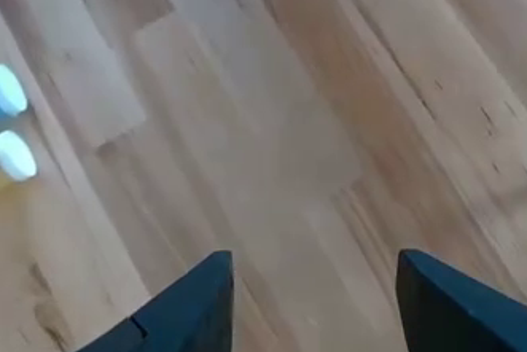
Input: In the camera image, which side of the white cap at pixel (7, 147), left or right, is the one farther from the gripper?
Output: Left.
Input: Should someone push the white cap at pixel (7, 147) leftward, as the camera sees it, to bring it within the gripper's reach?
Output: No.
